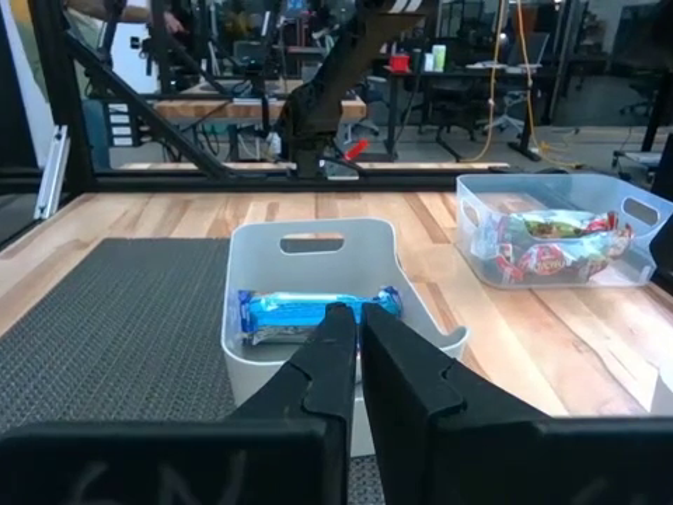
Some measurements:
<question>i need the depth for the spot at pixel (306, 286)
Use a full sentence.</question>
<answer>The distance between the lens and the spot at pixel (306, 286) is 0.431 metres.</answer>
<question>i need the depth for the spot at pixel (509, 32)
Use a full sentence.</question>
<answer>The distance between the lens and the spot at pixel (509, 32) is 3.489 metres.</answer>
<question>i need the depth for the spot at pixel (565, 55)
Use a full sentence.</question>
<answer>The distance between the lens and the spot at pixel (565, 55) is 3.654 metres.</answer>
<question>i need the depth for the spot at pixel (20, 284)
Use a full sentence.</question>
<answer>The distance between the lens and the spot at pixel (20, 284) is 0.458 metres.</answer>
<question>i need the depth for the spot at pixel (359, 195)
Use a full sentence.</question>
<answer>The distance between the lens and the spot at pixel (359, 195) is 0.737 metres.</answer>
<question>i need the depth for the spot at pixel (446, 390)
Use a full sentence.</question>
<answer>The distance between the lens and the spot at pixel (446, 390) is 0.067 metres.</answer>
